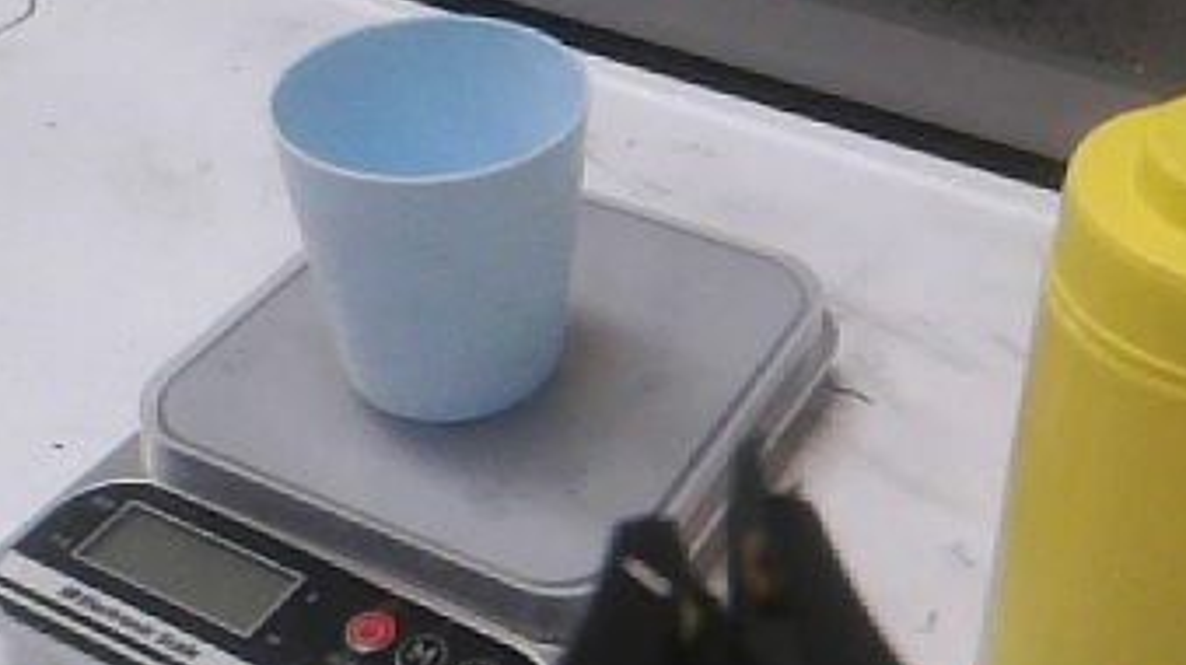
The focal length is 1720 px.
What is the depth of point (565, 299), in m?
0.43
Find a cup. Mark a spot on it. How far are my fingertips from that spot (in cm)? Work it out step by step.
Where the fingertips would meet: at (733, 646), depth ≈ 11.7 cm
Cup: at (432, 127), depth ≈ 43.3 cm
Ahead = object depth − fingertip depth = 43.3 − 11.7 = 31.6 cm
Right of the fingertips ≈ -6.8 cm
Down from the fingertips ≈ -4.3 cm
Straight-line distance = √(ahead² + right² + down²) = √(31.6² + (-6.8)² + (-4.3)²) = 32.6 cm
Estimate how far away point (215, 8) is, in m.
0.69
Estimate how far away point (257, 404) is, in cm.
43.7
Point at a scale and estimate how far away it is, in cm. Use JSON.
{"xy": [306, 596], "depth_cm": 40.4}
